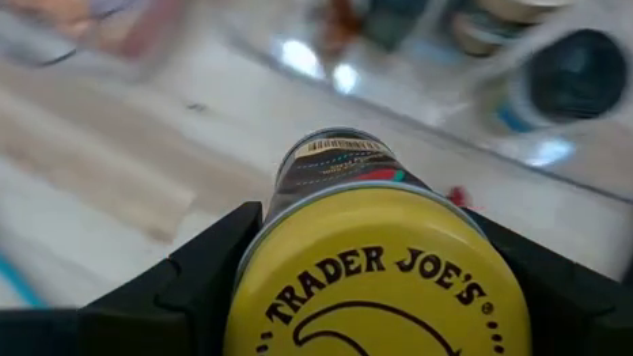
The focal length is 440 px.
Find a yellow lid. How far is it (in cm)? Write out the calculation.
Position in the image: (379, 307)
Opposite edges: (237, 289), (519, 289)
Apparent span = 519 - 237 = 282 px
Physical span ≈ 4.2 cm
Distance = focal length * physical span / apparent span = 440 * 4.2 / 282 = 6.6 cm
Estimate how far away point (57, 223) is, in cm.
33.0
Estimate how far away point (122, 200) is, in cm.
32.9
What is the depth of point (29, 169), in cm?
33.5
